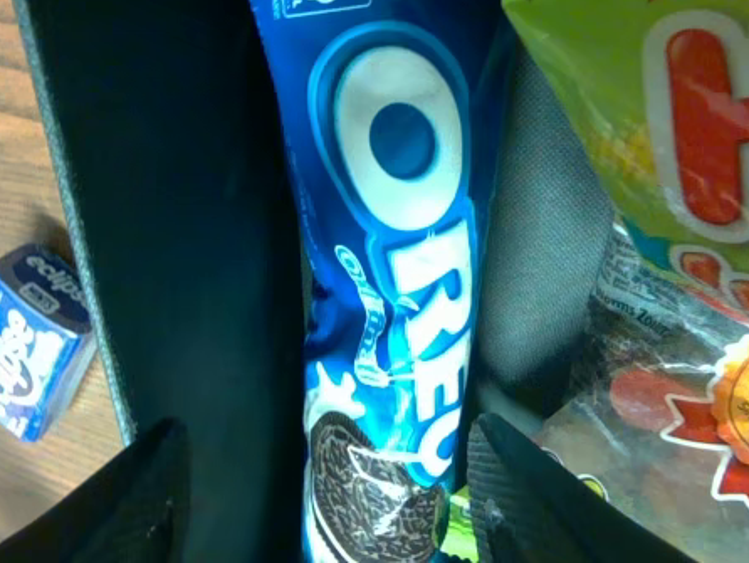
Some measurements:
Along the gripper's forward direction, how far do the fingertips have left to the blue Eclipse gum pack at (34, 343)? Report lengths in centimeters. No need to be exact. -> 8 centimeters more.
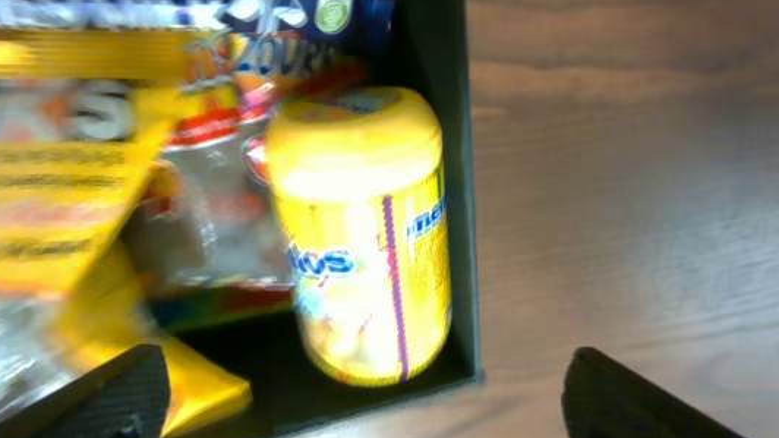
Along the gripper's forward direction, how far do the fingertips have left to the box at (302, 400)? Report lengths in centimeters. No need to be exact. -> 5 centimeters more.
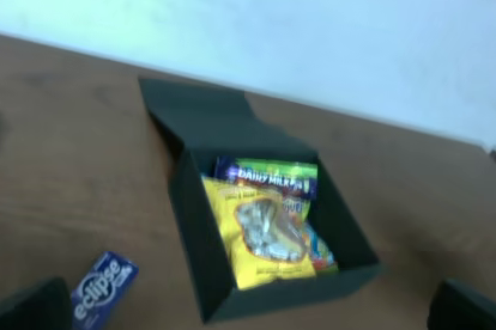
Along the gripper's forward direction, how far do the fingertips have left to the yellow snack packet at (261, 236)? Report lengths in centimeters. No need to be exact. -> 26 centimeters more.
